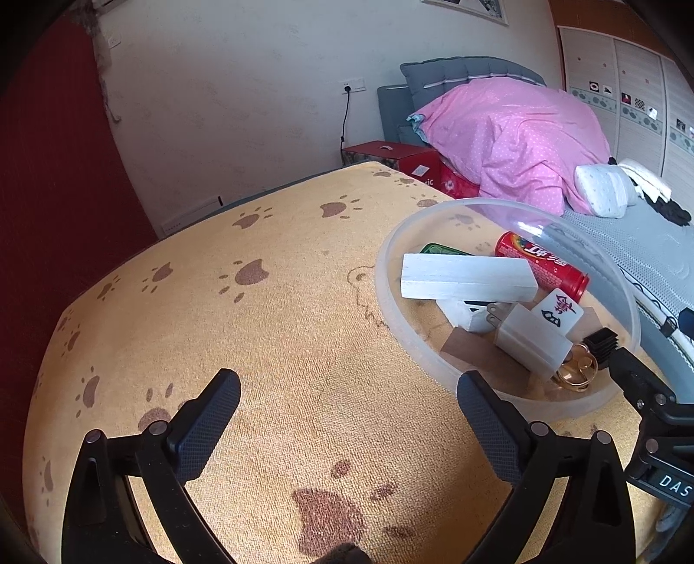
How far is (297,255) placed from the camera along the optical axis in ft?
0.91

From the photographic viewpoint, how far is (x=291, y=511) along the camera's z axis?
0.11 meters

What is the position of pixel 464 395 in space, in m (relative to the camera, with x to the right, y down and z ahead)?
(0.048, 0.041, 0.097)

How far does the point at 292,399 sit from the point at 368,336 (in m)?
0.07

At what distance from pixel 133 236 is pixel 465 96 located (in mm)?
1872

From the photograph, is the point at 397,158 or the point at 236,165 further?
the point at 236,165

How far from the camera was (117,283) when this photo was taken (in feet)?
1.09

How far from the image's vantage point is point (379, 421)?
144mm

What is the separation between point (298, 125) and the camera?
1294 millimetres

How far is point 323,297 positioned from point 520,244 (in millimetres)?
178

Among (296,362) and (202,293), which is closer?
(296,362)

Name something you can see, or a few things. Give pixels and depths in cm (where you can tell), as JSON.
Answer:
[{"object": "white block", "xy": [466, 278], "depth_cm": 15.3}, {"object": "white charger", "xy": [531, 341], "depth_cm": 12.0}, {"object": "red can", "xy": [547, 265], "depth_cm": 17.1}, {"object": "mahjong tile", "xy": [558, 313], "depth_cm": 13.1}, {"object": "clear plastic bowl", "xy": [613, 298]}, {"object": "yellow paw-print cover", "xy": [282, 330], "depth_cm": 20.7}]

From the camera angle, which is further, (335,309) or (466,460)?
(335,309)

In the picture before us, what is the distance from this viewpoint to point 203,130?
1088 mm

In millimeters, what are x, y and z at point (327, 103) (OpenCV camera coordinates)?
(-116, -1123, 1271)

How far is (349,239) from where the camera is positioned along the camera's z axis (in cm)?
28.3

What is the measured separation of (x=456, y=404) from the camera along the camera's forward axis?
142 millimetres

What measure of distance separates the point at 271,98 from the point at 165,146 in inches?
25.12
